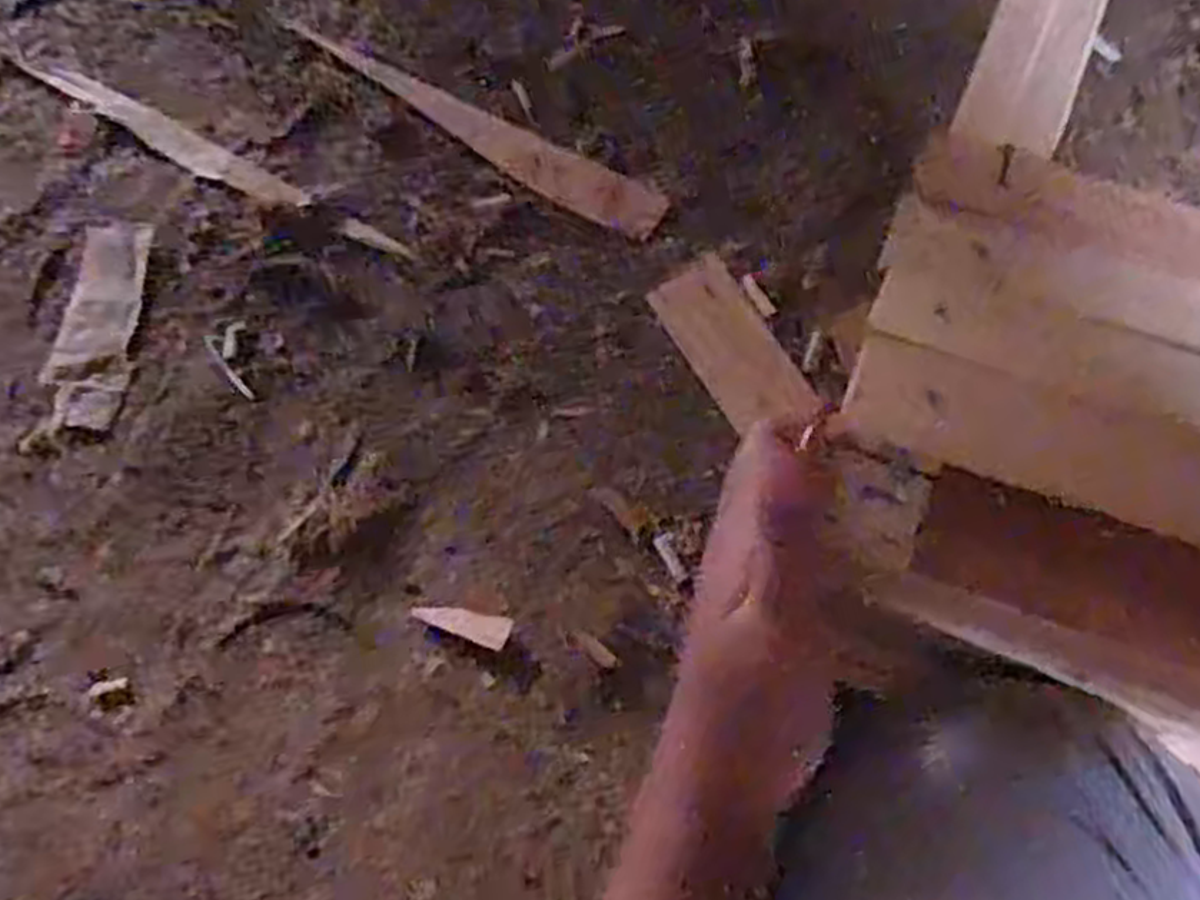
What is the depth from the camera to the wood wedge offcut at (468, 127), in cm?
78.5
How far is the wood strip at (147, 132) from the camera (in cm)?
79.1
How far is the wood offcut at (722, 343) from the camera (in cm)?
71.9
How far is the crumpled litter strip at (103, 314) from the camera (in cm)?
72.3
